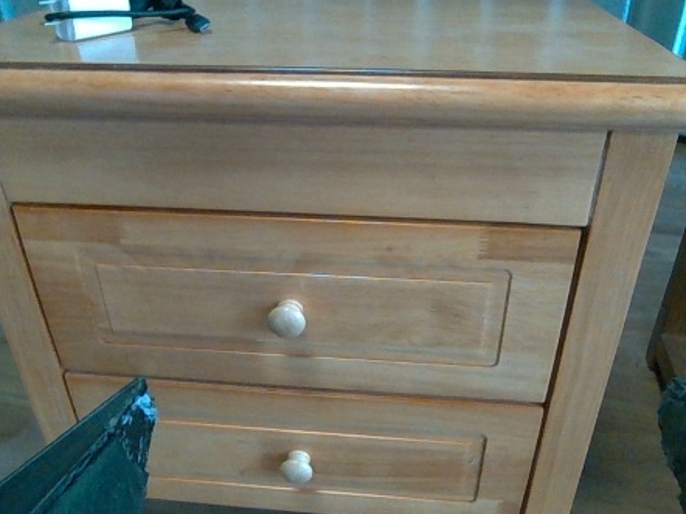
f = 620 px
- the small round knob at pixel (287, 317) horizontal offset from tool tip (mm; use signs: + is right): -46
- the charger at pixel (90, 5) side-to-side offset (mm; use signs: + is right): -171
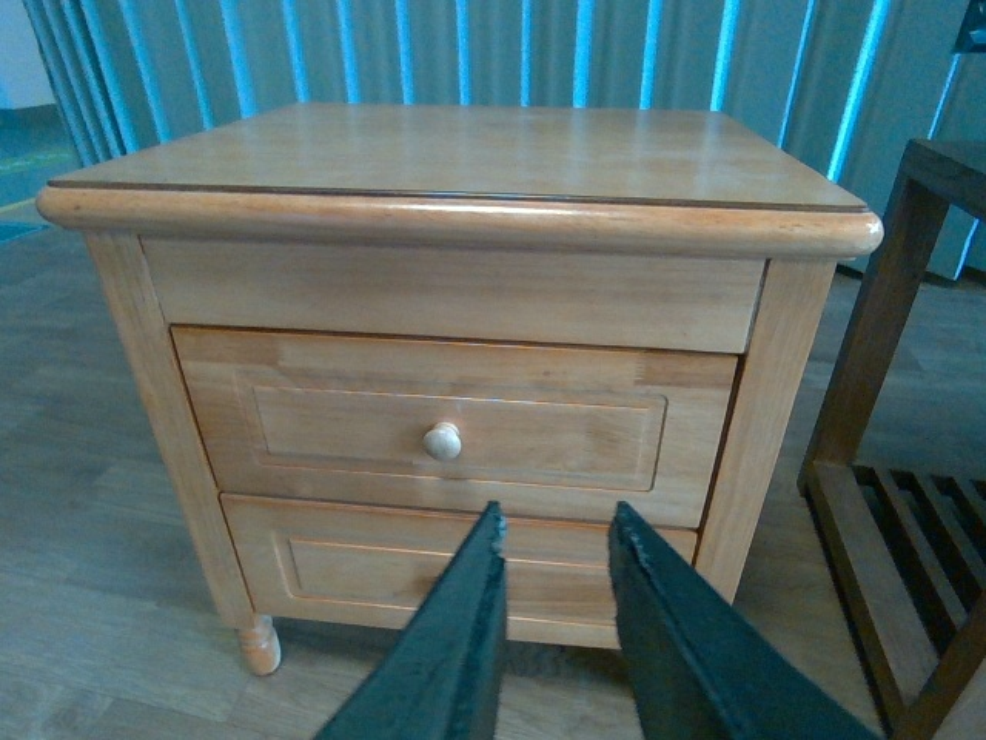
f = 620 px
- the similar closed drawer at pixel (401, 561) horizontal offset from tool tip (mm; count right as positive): -85
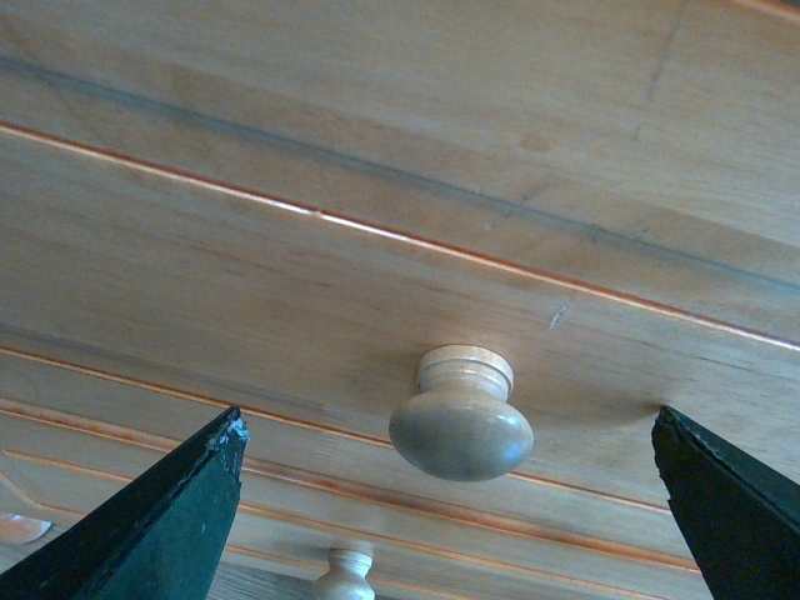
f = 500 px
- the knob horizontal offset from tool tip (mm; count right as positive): 2
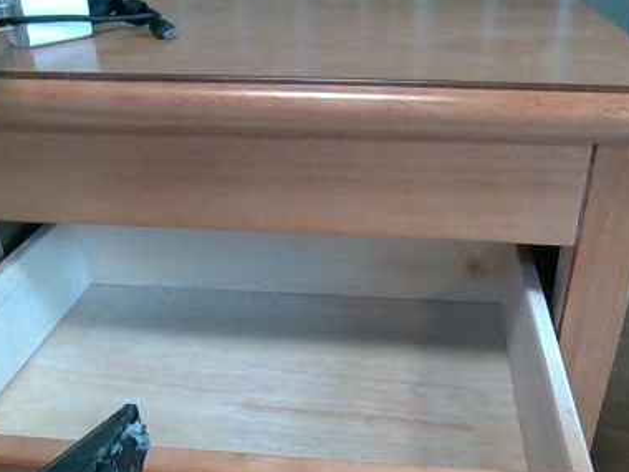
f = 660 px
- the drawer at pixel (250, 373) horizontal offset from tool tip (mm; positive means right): -75
